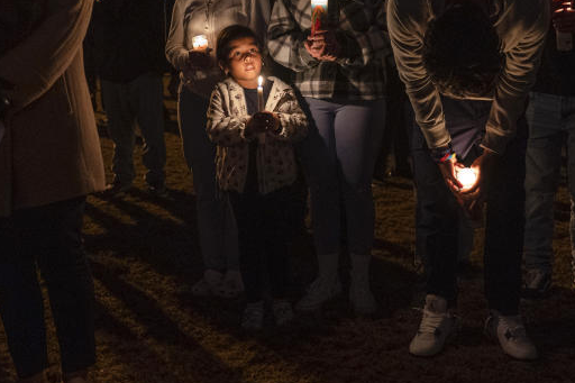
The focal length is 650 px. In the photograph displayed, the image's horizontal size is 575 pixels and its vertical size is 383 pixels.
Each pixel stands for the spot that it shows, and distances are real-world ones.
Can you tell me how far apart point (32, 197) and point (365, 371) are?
169cm

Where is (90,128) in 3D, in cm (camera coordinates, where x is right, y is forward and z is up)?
(-78, 272, 26)

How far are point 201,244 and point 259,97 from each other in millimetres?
1132

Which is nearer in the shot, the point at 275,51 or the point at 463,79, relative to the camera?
the point at 463,79

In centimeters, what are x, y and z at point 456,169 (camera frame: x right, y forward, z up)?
(78, 294, 10)

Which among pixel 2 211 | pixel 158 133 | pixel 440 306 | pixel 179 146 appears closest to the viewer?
pixel 2 211

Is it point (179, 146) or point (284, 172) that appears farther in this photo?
point (179, 146)

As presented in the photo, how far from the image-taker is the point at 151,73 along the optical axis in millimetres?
6370

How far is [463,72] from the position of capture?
2695mm

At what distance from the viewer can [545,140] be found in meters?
3.70

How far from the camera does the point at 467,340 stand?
11.1ft

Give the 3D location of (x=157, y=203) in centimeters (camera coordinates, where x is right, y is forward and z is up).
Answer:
(-122, 647, -10)

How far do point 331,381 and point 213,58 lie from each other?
1832 millimetres

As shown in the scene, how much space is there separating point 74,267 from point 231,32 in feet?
5.04

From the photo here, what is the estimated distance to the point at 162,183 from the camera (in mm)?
6765

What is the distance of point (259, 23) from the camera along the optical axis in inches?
150

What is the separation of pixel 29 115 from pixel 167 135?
28.1 ft

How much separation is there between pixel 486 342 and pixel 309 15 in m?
2.01

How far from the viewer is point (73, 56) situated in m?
2.59

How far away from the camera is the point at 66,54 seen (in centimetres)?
252

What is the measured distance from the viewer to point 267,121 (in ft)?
11.1

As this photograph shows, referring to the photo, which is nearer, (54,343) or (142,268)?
(54,343)

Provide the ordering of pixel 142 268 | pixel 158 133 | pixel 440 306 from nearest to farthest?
pixel 440 306, pixel 142 268, pixel 158 133
